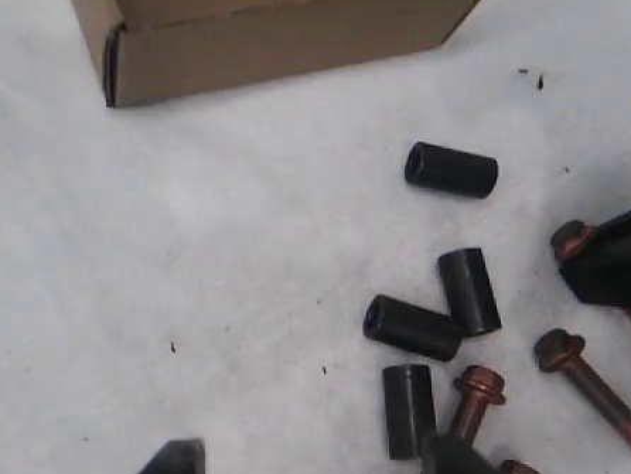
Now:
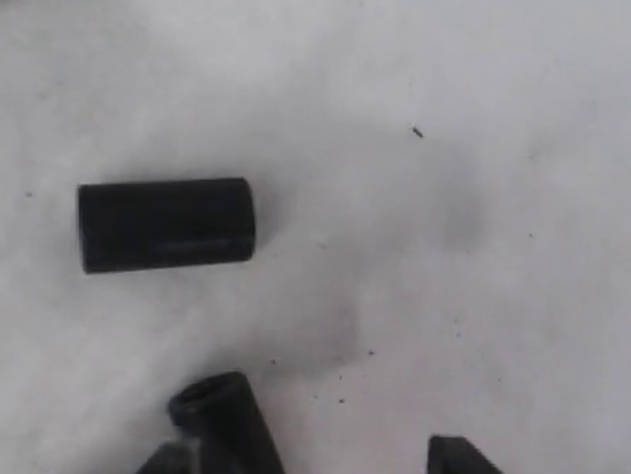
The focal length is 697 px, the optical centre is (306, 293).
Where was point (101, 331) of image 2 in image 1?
[405, 219]
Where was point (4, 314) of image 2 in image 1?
[362, 197]
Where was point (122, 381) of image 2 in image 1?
[412, 247]
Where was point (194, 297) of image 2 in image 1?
[452, 216]
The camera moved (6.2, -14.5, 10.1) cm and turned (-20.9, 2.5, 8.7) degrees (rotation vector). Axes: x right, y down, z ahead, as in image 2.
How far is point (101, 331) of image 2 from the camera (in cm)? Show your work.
In image 1: (405, 219)
Lens distortion: small
With the camera's turn undone = (405, 219) rotated by (20.9, -2.5, -8.7) degrees = (349, -74)
Disparity in y = -74 − 331 = -405 px
Pixels from centre = -74 − 293 = -367 px
Depth = (focal length × move down − pixels from centre × move ahead) ÷ disparity = (697 × (-14.5) − (-367) × 10.1) ÷ (-405) = (-10106.5 − (-3706.7)) ÷ (-405) = -6399.8 ÷ (-405) = 15.8 cm
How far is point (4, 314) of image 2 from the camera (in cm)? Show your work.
In image 1: (362, 197)
Lens distortion: small
With the camera's turn undone = (362, 197) rotated by (20.9, -2.5, -8.7) degrees = (298, -94)
Disparity in y = -94 − 314 = -408 px
Pixels from centre = -94 − 293 = -387 px
Depth = (focal length × move down − pixels from centre × move ahead) ÷ disparity = (697 × (-14.5) − (-387) × 10.1) ÷ (-408) = (-10106.5 − (-3908.7)) ÷ (-408) = -6197.8 ÷ (-408) = 15.2 cm
